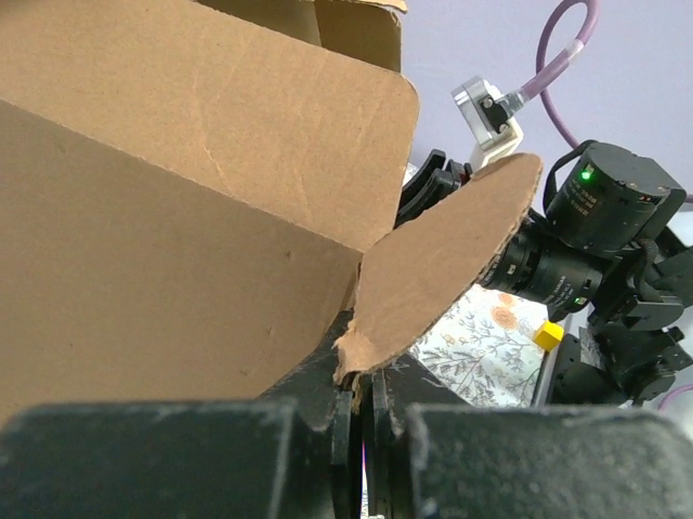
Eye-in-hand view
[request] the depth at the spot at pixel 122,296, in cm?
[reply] about 17.7 centimeters
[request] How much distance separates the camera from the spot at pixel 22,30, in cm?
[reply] about 16.2 centimeters
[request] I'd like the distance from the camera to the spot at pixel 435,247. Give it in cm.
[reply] about 11.3 centimeters
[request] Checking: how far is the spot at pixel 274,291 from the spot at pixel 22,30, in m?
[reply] about 0.122 meters
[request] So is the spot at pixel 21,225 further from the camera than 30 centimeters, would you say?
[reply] no
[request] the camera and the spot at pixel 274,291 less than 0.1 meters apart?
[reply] no
